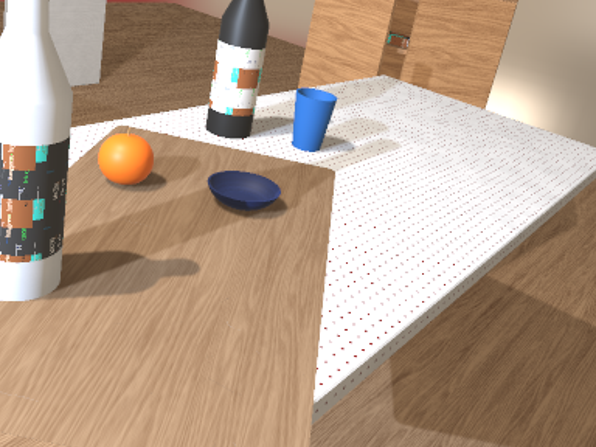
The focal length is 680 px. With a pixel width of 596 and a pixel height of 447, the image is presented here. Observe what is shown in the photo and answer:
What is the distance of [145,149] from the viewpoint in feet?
2.807

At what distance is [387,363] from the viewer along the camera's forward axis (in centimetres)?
202.3

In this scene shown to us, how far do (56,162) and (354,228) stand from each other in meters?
0.420

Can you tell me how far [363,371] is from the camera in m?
0.652

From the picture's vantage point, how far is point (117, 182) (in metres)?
0.861

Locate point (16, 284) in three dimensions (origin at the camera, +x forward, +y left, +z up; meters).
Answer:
(0.614, 0.249, -0.053)

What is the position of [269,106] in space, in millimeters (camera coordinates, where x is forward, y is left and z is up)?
(1316, 56, 229)

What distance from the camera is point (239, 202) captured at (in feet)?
2.771

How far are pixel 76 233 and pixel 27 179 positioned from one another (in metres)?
0.182

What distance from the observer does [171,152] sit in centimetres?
100.6

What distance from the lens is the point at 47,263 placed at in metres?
0.623

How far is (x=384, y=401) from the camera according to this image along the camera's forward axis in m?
1.871

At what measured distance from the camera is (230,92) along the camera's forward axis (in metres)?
1.075

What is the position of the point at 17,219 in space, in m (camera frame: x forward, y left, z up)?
(0.585, 0.238, 0.004)
